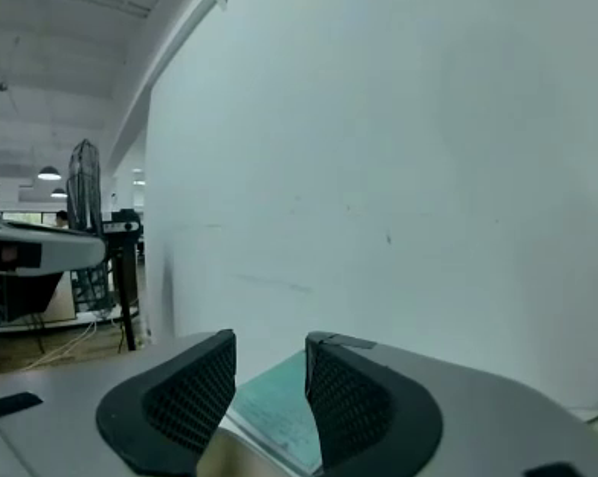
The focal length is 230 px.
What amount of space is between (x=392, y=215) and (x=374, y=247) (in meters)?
0.064

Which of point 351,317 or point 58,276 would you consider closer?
point 58,276

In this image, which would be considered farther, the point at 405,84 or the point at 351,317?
the point at 351,317

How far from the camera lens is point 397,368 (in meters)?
0.077

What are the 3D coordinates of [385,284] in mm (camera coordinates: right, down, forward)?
(149, 79, 390)

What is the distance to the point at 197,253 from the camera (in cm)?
82.3

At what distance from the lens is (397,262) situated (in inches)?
14.78

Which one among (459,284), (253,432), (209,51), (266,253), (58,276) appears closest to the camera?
(58,276)

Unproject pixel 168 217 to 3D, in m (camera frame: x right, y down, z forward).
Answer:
(-0.641, -0.099, 1.025)

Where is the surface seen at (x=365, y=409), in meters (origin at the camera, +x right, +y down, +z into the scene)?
(0.024, 0.059, 0.071)

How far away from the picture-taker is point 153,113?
122.0cm

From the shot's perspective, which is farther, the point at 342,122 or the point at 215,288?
the point at 215,288

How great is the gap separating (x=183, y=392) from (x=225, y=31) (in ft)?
3.524

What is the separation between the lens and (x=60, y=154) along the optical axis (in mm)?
2811

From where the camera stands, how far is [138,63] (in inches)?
57.09

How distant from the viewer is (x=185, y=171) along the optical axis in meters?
0.873

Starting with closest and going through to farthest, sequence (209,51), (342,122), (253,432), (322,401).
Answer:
(322,401) → (253,432) → (342,122) → (209,51)

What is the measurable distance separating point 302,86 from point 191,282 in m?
0.810

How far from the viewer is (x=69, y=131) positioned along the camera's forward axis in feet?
8.472

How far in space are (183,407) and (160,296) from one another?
1353 mm

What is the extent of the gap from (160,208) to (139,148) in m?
2.109

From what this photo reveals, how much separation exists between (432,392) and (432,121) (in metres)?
0.385

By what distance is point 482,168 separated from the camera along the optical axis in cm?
28.2
